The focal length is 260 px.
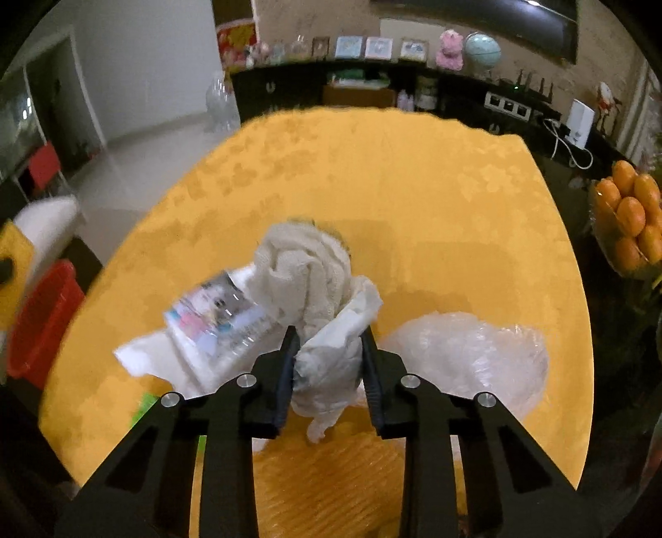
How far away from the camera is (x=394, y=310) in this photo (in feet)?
0.568

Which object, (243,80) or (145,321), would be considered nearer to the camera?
(145,321)

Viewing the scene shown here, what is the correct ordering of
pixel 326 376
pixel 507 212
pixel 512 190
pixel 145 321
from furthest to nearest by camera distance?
pixel 512 190
pixel 507 212
pixel 145 321
pixel 326 376

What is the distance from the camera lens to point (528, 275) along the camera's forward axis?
180mm

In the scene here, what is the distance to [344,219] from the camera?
0.233 m

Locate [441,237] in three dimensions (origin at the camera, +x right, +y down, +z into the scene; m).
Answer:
(0.101, -0.032, 0.214)

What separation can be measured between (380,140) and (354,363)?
13.59 inches

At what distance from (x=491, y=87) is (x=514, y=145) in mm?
757

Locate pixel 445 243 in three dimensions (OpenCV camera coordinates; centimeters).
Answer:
(10.3, -2.5, 20.8)

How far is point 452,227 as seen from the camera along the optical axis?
0.220 metres

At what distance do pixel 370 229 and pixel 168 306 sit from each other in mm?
189

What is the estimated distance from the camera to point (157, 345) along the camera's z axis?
11.4 cm

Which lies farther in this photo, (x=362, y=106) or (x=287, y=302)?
(x=362, y=106)

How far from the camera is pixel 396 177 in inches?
10.80

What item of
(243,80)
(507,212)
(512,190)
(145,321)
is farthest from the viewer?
(243,80)

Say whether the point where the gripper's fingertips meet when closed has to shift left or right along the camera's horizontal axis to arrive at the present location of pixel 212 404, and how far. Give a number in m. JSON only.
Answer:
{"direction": "left", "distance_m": 0.036}

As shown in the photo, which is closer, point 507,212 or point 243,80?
point 507,212

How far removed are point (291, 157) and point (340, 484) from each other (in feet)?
1.145

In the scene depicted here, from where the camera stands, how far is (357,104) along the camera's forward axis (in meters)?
1.074

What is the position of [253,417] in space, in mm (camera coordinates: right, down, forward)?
(-22, 42, 64)

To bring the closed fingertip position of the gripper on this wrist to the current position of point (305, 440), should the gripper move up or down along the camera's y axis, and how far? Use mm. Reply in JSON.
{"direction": "down", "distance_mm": 60}

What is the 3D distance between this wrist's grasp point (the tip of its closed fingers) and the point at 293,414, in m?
0.052

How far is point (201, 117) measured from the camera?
1727 mm

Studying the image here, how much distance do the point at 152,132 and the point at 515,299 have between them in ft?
10.064

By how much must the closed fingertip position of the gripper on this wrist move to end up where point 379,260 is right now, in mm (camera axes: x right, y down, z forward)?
(39, -47, 72)

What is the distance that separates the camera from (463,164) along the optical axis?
297 mm

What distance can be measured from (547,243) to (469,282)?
0.130 m
